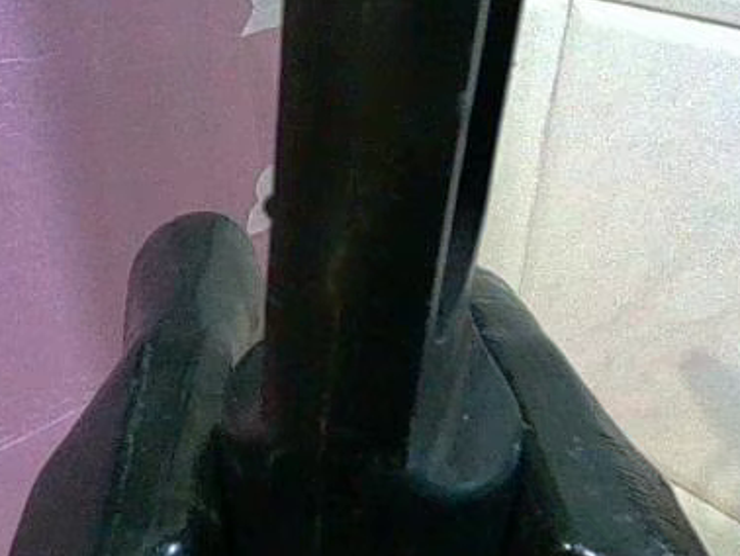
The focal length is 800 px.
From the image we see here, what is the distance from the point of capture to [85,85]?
32.5 centimetres

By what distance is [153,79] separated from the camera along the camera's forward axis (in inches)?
13.84

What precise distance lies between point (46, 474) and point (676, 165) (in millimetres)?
361

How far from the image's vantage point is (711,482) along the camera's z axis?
43.7 cm

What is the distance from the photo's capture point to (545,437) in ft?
0.211

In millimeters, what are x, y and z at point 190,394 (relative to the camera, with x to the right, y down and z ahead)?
(-15, 10, 64)

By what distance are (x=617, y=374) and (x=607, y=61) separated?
17.0cm

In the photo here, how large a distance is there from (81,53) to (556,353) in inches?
11.67

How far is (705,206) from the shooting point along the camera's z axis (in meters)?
0.376

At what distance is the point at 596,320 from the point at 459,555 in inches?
15.81

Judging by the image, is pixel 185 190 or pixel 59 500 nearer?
pixel 59 500

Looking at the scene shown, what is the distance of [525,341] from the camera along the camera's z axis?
7.5cm

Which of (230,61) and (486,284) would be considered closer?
(486,284)

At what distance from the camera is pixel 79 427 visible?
0.065 metres

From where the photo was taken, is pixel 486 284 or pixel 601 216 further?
pixel 601 216

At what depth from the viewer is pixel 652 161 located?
0.384 m

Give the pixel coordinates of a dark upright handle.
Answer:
(396, 85)

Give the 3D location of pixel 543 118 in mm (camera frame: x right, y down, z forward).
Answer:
(87, -81, 416)
